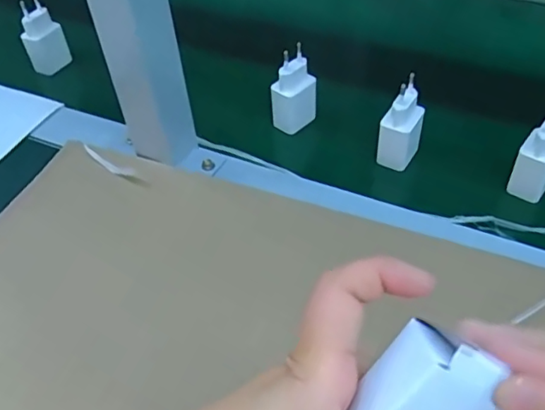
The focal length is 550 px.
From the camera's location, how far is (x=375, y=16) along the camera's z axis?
79.6cm

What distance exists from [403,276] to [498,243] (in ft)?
0.800

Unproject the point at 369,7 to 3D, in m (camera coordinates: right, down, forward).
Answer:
(0.139, -0.283, 0.790)

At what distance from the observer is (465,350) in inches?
6.75

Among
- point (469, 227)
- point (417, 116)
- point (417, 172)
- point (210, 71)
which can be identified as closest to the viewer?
point (469, 227)

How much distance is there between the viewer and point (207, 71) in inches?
31.95

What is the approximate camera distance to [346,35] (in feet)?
2.656

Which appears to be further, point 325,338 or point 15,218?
point 15,218

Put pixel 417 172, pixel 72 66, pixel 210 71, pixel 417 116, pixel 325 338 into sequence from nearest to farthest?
pixel 325 338 → pixel 417 116 → pixel 417 172 → pixel 72 66 → pixel 210 71

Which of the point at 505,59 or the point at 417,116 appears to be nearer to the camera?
the point at 417,116

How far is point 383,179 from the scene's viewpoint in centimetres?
53.6

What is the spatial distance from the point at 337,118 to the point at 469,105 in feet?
0.528

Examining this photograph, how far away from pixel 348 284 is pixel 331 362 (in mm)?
28

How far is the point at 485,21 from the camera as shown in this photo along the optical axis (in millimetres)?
841

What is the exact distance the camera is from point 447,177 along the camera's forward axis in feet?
1.658

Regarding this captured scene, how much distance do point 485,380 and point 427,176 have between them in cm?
36.0

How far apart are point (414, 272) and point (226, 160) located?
31.6 centimetres

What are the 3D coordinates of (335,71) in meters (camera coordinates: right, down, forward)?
(0.096, -0.203, 0.839)

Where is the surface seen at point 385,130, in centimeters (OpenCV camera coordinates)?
(9.6, -6.4, 47.1)

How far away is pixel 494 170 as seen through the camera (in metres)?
0.489

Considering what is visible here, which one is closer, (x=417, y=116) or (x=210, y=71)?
(x=417, y=116)

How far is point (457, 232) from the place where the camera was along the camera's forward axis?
0.425 metres

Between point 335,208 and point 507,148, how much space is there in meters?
0.167
